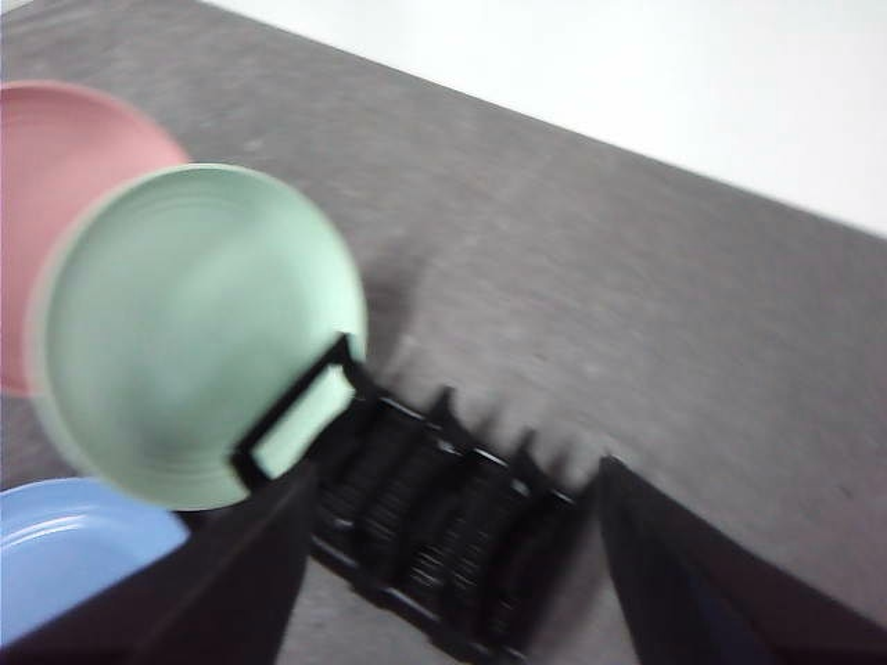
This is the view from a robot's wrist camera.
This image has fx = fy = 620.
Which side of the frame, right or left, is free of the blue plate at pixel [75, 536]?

right

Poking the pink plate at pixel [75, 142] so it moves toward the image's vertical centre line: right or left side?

left

